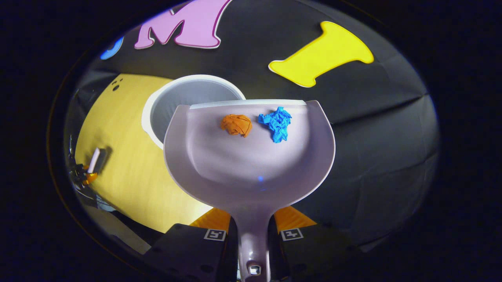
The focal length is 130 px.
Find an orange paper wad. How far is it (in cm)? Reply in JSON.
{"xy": [236, 124], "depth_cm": 15.8}
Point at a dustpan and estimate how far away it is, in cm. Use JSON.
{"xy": [251, 164], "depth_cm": 16.1}
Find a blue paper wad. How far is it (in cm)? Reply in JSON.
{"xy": [276, 123], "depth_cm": 15.7}
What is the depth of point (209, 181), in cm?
14.5
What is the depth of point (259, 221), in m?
0.087
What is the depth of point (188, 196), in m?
0.314
